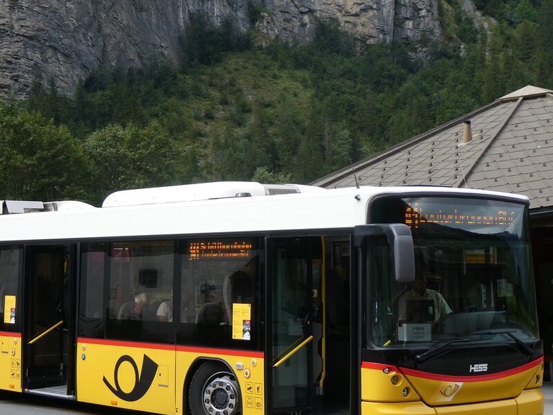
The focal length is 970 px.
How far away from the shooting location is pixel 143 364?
1116 cm

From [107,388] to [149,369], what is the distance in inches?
33.3

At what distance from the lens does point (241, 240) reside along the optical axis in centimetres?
1021

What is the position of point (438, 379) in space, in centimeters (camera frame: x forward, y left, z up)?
(891, -146, -156)

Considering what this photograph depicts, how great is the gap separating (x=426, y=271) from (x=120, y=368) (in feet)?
13.8

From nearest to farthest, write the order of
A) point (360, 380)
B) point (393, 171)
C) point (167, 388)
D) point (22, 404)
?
point (360, 380), point (167, 388), point (22, 404), point (393, 171)

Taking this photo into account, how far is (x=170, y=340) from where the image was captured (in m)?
10.8

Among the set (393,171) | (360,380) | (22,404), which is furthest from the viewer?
(393,171)

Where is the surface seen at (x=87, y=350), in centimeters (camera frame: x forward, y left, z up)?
(1193, 233, -177)

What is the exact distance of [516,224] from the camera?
9959mm

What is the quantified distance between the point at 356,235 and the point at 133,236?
11.3 feet

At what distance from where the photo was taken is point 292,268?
981 centimetres

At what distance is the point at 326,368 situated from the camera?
9.73m

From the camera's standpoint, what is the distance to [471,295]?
927 centimetres

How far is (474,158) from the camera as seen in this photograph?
19028mm

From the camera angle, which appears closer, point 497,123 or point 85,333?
point 85,333

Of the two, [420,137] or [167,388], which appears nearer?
[167,388]

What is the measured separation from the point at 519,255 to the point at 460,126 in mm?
12778

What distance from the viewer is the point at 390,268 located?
8872mm

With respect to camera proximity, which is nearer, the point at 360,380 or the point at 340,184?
the point at 360,380

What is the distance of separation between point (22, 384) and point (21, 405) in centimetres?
91

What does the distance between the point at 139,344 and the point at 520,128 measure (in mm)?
11475

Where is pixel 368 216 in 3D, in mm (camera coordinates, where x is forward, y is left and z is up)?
(9009, -844, -83)
